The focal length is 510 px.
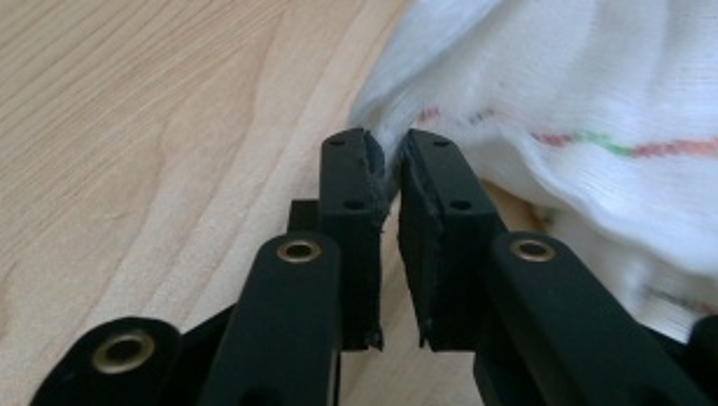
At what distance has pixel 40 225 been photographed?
0.130 m

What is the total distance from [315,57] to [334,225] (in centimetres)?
9.2

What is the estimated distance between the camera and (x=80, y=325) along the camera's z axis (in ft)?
0.390

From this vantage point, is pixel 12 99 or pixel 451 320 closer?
pixel 451 320

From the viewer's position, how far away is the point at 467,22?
0.104 metres

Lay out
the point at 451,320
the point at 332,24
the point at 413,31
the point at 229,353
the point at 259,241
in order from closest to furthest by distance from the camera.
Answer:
the point at 229,353, the point at 451,320, the point at 413,31, the point at 259,241, the point at 332,24

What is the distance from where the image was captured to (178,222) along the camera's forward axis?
0.131 metres

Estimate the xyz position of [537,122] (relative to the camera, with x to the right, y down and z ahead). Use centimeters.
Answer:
(3.6, -1.6, 10.3)

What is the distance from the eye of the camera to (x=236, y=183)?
0.136 m

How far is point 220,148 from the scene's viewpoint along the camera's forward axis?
141 millimetres

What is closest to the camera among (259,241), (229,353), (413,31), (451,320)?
(229,353)

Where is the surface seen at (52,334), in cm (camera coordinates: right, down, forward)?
(-7.2, 3.1, 11.8)

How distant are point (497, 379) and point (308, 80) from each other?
108 mm

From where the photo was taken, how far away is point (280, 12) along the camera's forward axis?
16.6 cm

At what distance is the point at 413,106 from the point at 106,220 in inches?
3.35

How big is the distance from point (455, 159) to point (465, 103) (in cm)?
2.0

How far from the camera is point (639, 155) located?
0.317 feet

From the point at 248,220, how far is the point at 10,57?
99mm

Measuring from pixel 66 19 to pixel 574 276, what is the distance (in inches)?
6.82

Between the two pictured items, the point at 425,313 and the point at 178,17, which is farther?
the point at 178,17

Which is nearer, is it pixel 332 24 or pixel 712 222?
pixel 712 222

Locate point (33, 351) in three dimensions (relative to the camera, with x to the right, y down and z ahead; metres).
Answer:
(-0.075, 0.034, 0.116)

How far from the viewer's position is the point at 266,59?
0.156 meters
